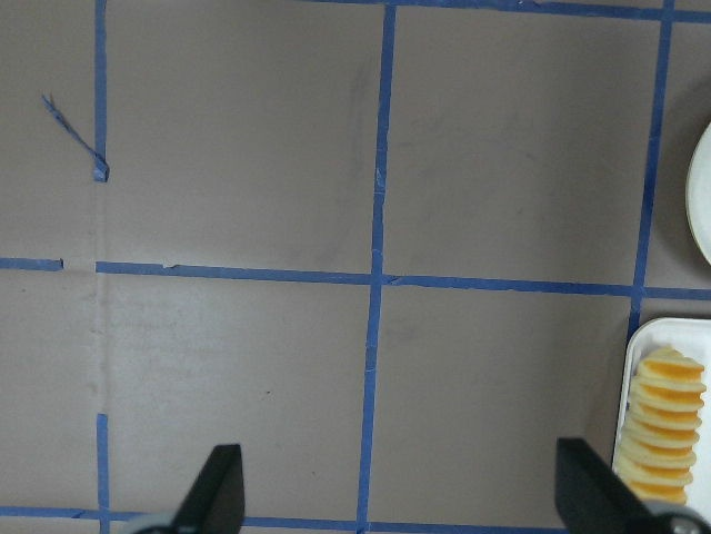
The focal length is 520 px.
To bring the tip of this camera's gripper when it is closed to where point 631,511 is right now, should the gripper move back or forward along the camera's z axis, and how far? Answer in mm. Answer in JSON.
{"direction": "back", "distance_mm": 50}

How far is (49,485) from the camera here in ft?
1.589

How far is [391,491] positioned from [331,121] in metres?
0.345

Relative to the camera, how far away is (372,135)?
448 millimetres

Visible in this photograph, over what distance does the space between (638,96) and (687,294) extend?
183mm

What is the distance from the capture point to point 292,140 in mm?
448

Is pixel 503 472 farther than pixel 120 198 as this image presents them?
Yes

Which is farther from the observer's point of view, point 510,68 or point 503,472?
point 503,472

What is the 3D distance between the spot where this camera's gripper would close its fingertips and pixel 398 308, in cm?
31.0

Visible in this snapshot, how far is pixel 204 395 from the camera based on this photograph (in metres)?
0.476

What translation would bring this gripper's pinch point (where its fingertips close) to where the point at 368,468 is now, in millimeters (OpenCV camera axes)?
(-2, 132, 327)

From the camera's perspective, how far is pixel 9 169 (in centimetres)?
44.7

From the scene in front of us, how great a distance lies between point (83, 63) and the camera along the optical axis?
43.6 cm

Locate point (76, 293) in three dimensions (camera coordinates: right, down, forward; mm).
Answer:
(-252, 23, 461)

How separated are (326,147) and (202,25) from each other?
144mm

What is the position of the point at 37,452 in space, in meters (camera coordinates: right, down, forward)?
(-0.299, 0.173, 0.480)

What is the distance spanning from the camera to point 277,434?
18.96 inches

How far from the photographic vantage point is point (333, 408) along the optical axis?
47.9cm

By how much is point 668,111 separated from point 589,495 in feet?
1.423

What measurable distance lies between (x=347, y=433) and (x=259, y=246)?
0.628 feet

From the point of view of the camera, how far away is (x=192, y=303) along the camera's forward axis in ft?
1.524

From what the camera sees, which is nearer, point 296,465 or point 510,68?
point 510,68

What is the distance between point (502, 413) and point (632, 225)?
207 millimetres

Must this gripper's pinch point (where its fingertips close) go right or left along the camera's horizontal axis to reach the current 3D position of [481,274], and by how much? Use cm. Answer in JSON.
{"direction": "right", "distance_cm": 10.0}

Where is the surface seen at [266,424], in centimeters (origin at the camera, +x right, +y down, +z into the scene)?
(-8.5, 14.6, 48.0)
